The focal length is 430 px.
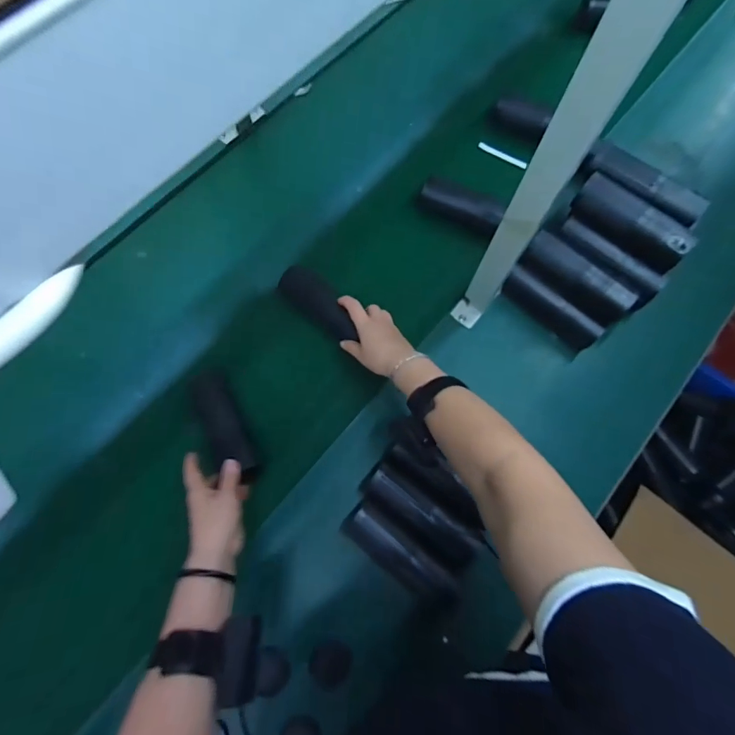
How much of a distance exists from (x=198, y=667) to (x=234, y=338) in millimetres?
399

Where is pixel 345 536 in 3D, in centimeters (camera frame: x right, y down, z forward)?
(-3.0, 23.1, 59.4)

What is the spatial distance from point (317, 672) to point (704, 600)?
3.106 ft

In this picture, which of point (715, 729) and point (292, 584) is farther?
point (292, 584)

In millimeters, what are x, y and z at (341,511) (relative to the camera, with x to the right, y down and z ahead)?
(-37, 202, 608)

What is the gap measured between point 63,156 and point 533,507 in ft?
1.13

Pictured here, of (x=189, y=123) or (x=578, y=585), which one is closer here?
(x=189, y=123)

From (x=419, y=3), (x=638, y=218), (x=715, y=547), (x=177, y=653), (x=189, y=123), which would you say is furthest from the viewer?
(x=715, y=547)

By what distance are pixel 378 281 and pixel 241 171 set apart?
385 millimetres

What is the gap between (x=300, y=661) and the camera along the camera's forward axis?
55.5 cm

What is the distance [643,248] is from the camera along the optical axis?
0.58 meters

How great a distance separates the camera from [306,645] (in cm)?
56.2

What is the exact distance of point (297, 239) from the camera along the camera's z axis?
35.43 inches

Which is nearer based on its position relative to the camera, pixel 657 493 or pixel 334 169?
pixel 334 169

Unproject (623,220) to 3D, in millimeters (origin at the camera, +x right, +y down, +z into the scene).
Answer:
(347, -199, 588)

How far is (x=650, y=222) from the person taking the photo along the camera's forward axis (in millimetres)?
574

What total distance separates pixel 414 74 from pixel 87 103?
0.92 m

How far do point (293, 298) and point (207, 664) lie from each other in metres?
0.46

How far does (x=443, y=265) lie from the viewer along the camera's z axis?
26.57 inches

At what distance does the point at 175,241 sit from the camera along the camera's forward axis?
0.77 meters

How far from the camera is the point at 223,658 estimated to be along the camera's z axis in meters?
0.41

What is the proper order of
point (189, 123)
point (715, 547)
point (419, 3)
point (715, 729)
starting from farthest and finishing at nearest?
point (715, 547) → point (419, 3) → point (715, 729) → point (189, 123)

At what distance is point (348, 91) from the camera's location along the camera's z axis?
0.84m
